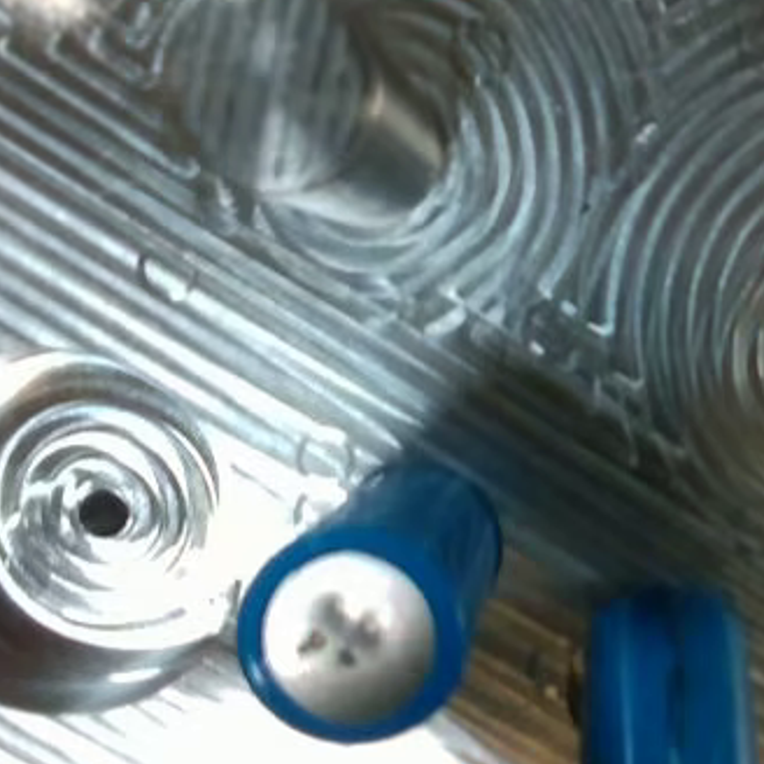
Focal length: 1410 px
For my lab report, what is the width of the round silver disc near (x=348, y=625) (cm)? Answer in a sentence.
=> To fit around the round silver disc near (x=348, y=625), the fingers should spread 1.4 cm.
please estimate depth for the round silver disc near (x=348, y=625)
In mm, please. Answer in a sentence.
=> The camera is separated from the round silver disc near (x=348, y=625) by 114 mm.
